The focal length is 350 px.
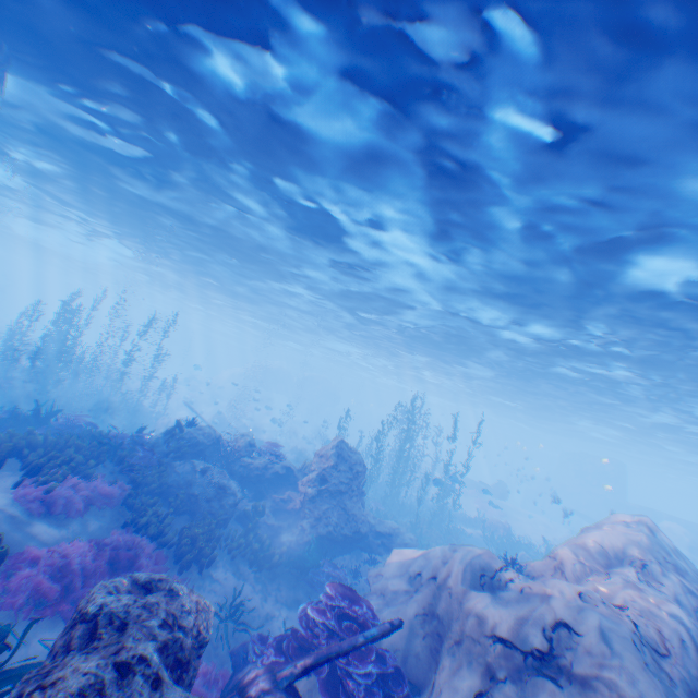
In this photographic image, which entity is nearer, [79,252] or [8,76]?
[8,76]

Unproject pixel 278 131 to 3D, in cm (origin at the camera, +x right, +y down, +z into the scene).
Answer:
(-204, -630, 1011)

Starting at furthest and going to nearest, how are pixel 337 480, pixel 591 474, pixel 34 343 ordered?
pixel 591 474 > pixel 34 343 > pixel 337 480

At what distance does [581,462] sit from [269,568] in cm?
5136

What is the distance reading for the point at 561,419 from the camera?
3938 centimetres

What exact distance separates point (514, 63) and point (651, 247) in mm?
6679

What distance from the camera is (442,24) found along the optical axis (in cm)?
618

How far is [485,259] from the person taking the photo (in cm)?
1295

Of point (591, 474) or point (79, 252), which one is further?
point (591, 474)

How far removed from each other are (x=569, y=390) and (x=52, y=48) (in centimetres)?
3254

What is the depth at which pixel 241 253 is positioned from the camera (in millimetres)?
21297

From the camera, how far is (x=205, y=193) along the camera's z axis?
15.3 metres

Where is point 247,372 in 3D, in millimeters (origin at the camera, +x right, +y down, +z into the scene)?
(-14874, 3420, 50906)

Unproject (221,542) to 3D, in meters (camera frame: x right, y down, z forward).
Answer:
(-3.98, 6.07, 10.94)

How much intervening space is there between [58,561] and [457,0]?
12.7 m

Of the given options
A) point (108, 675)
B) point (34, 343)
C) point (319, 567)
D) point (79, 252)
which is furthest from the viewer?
point (79, 252)

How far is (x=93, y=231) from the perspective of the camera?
28.0 metres

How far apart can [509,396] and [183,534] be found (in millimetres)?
34153

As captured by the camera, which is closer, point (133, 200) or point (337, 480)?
point (337, 480)

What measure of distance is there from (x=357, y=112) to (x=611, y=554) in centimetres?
1322

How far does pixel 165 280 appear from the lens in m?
38.0

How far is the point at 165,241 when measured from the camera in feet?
79.1

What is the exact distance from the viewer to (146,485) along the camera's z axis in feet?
37.3
